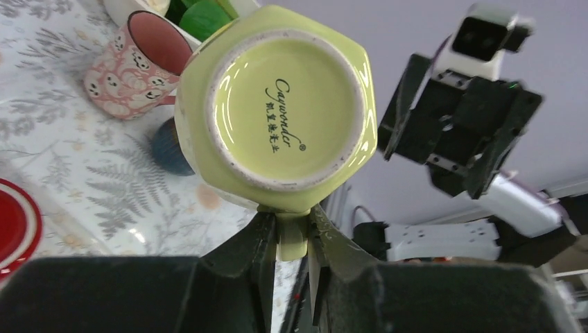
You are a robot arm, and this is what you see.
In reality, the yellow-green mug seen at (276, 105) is 0.06 m wide.
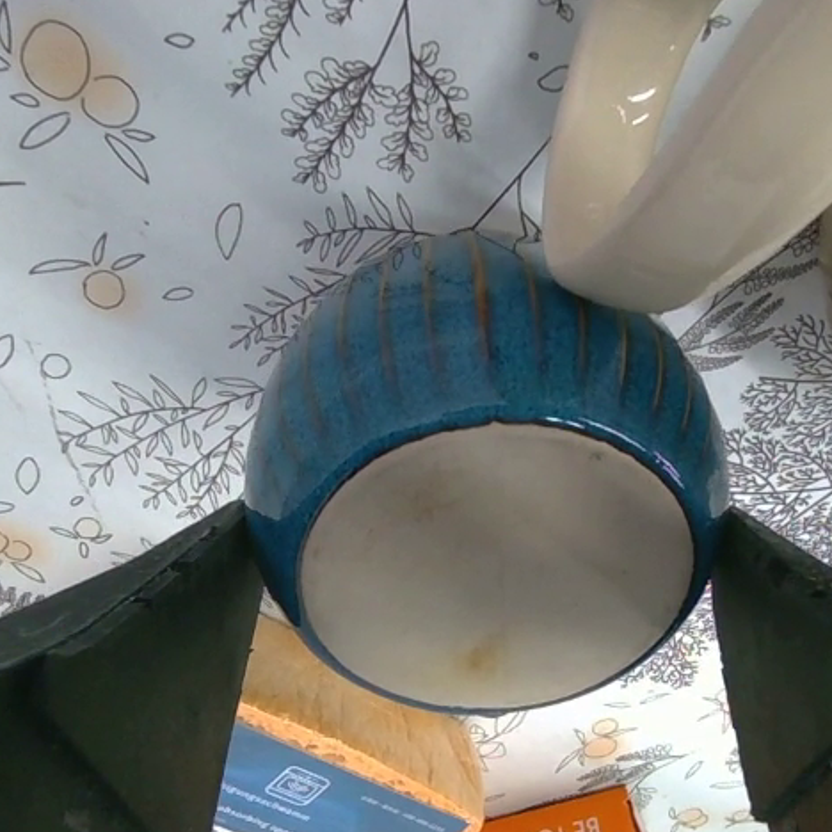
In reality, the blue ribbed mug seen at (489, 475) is 0.08 m wide.
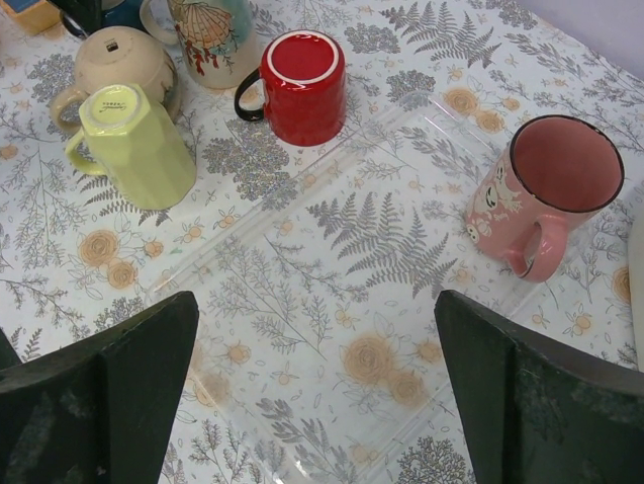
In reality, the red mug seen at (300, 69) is 0.10 m wide.
